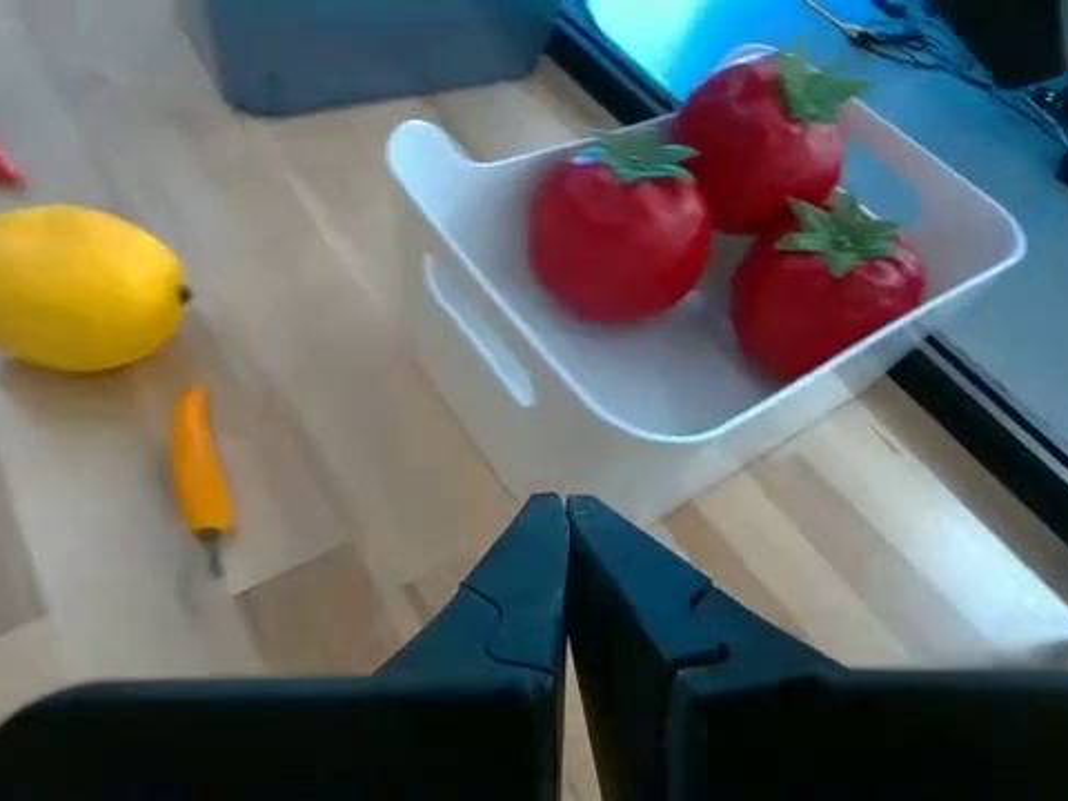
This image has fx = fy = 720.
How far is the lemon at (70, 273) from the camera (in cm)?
23.3
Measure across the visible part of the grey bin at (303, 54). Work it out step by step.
Actual size ≈ 17.0 cm
Edge pixels: (205, 57), (537, 57)
Size in the image = 537 − 205 = 332 px
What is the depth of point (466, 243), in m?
0.274
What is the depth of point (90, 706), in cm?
3.4
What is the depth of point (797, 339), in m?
0.253
